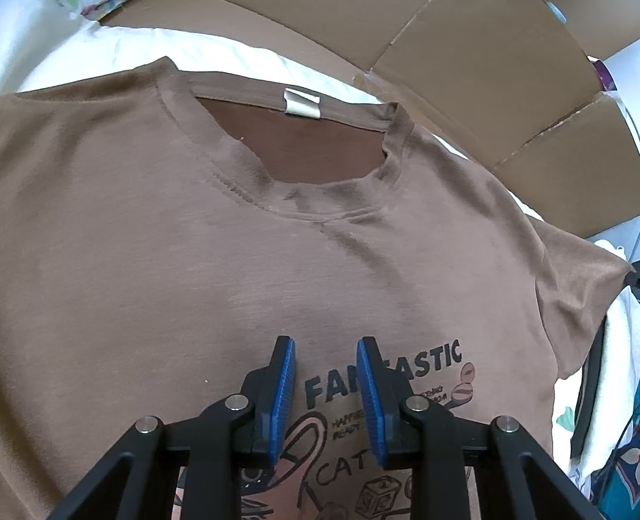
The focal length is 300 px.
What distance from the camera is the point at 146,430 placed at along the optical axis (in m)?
0.061

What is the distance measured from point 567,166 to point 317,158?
365mm

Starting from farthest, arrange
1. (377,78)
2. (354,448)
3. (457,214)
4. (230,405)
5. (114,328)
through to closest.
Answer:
(377,78)
(457,214)
(354,448)
(114,328)
(230,405)

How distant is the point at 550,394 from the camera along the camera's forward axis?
0.232 metres

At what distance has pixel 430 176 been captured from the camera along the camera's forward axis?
242 mm

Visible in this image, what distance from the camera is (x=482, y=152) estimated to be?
33.4 centimetres

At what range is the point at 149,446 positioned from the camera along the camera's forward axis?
56 mm

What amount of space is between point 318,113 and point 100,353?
0.192 m

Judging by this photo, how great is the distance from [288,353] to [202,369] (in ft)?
0.139

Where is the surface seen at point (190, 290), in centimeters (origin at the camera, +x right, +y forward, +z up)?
(-5.9, 12.6, -1.3)

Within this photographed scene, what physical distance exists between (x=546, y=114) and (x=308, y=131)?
307mm

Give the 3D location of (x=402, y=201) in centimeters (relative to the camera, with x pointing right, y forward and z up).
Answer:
(6.0, 21.2, 4.3)

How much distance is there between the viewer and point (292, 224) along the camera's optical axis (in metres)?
0.163

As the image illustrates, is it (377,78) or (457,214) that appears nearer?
(457,214)

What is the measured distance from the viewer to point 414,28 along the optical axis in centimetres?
23.7

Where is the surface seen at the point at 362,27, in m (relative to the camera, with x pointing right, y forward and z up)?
(0.045, 0.251, 0.253)

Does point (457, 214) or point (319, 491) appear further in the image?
point (457, 214)

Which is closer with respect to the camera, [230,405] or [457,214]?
[230,405]

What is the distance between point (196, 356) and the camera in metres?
0.117

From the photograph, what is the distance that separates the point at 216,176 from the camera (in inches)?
5.94

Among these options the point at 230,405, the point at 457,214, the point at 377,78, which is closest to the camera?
the point at 230,405

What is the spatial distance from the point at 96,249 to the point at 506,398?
29.9 cm

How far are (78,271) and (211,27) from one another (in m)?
0.256
